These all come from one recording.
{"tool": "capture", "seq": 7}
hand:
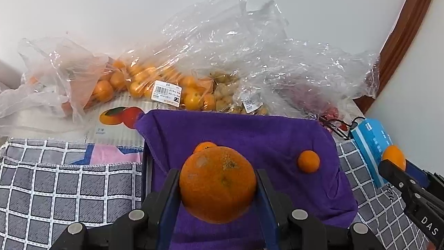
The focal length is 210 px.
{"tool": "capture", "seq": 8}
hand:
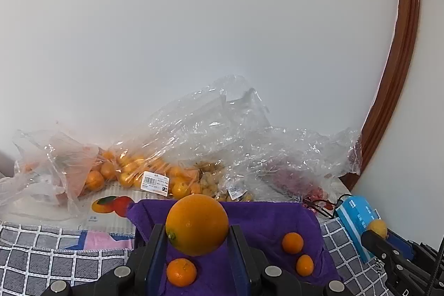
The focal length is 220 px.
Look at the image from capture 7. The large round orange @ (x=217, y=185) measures 1.5 inches across.
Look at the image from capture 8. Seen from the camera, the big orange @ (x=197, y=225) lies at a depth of 4.1 inches.
